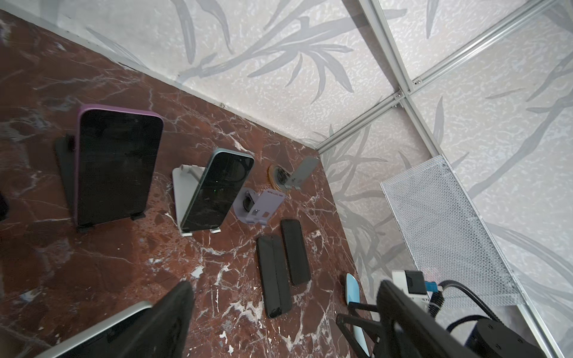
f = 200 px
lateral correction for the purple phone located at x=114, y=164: left
